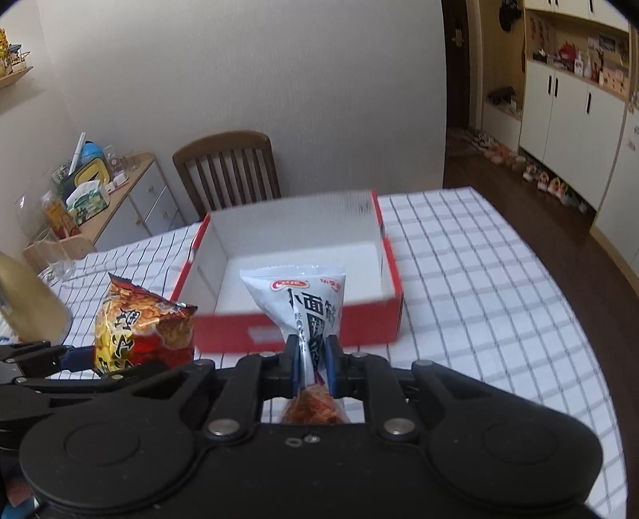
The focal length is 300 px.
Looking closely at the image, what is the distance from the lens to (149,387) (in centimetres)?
7.0

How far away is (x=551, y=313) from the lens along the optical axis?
13.39 inches

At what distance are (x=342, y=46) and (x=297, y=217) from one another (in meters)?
0.842

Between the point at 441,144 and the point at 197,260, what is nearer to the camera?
the point at 197,260

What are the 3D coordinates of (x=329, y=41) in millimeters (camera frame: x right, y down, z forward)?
(58, -835, 837)

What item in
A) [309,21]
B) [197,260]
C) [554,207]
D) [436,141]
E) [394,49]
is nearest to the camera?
[197,260]

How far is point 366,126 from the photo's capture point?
1.099 metres

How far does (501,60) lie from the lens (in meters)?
1.823

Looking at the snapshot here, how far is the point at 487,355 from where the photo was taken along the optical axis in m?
0.328

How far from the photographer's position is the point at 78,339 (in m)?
0.452

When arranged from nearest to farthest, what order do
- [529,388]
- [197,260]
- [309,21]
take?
[529,388] < [197,260] < [309,21]

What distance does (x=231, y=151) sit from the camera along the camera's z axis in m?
1.088

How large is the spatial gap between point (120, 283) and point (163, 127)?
1096mm

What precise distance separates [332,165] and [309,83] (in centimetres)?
37.4

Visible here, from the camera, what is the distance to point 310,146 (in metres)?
1.143

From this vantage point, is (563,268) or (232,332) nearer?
(232,332)

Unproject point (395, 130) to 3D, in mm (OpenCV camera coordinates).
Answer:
(342, -596, 1117)

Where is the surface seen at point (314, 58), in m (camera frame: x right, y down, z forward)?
(0.002, -0.783, 0.882)

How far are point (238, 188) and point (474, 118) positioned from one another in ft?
8.403

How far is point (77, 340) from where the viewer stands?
17.76 inches

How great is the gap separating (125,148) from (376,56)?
1.086 meters

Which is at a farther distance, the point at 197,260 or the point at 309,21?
the point at 309,21

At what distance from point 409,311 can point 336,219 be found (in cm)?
18.4
